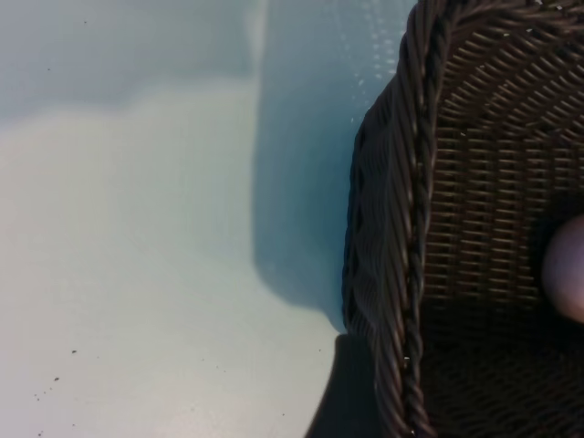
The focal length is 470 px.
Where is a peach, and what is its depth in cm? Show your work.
Position in the image: (568, 269)
Opposite edges: (562, 225), (562, 314)
Size in pixels = 314 - 225 = 89 px
Physical size ~ 5.6 cm
Distance from the camera = focal length * physical size / size in pixels = 470 * 5.6 / 89 = 29.6 cm
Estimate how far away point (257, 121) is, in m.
0.27
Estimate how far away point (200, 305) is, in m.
0.25
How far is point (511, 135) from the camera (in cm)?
29.9
